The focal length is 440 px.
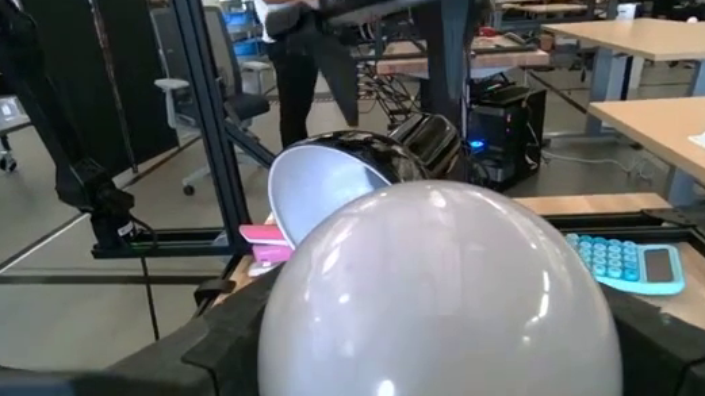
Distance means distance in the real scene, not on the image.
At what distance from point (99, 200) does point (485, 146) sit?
86.57 inches

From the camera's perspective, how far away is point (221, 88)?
2.182 ft

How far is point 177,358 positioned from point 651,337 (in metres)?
0.072

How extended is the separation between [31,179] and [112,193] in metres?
3.760

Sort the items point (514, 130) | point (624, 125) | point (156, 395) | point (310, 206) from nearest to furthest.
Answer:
point (156, 395), point (310, 206), point (624, 125), point (514, 130)

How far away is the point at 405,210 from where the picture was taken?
80mm

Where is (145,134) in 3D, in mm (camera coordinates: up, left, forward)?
(454, 1479, 3222)

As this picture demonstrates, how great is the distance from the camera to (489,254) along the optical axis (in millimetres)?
71

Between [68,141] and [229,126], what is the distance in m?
0.258

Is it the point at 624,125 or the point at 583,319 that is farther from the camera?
the point at 624,125

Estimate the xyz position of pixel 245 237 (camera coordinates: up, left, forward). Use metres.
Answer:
(-0.060, 0.162, 0.677)

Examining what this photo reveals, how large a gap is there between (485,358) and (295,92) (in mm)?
2495

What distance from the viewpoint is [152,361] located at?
62mm

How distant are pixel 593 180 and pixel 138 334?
2.556 m

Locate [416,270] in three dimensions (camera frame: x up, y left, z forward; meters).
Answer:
(-0.012, -0.010, 0.069)

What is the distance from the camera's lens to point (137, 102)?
3117mm

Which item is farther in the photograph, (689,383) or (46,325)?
(46,325)

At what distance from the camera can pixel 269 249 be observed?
0.684m

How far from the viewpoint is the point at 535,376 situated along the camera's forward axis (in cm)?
6.1

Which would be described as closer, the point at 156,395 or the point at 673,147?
the point at 156,395

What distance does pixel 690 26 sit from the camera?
2498 millimetres

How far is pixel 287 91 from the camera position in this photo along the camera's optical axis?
2.454 metres

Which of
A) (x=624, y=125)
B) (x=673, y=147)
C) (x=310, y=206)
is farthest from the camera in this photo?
(x=624, y=125)
